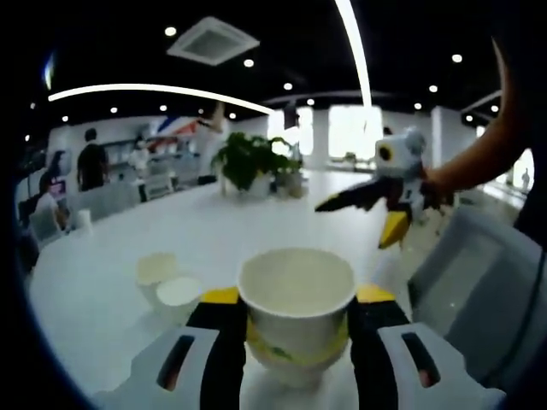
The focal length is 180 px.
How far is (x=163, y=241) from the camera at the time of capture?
0.40 meters

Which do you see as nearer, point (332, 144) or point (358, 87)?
point (358, 87)

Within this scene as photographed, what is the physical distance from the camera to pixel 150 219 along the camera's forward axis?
548 millimetres

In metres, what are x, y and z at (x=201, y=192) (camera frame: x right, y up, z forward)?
(-0.539, 0.102, 0.989)

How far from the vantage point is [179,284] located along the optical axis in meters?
0.15

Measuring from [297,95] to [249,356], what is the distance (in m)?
5.24

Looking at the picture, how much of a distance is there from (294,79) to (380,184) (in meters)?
4.49

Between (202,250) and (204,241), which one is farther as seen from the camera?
(204,241)

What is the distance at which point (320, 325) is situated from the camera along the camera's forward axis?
7.4cm

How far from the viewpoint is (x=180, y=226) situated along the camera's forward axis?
0.49m

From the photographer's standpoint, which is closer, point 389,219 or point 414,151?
point 389,219

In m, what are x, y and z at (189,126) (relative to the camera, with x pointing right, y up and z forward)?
(-3.176, 2.573, 4.576)

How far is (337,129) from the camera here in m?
4.81

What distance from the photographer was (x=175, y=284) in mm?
148

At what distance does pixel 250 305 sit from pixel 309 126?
5.57m

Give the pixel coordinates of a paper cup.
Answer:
(297, 309)

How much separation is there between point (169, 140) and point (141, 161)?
1108 mm

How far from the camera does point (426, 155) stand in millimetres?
3718
